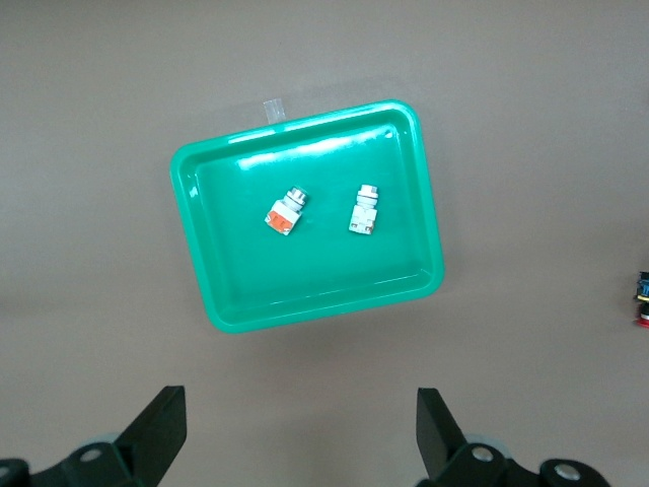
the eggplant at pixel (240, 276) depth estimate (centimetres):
eggplant not found
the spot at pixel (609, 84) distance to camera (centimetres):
51
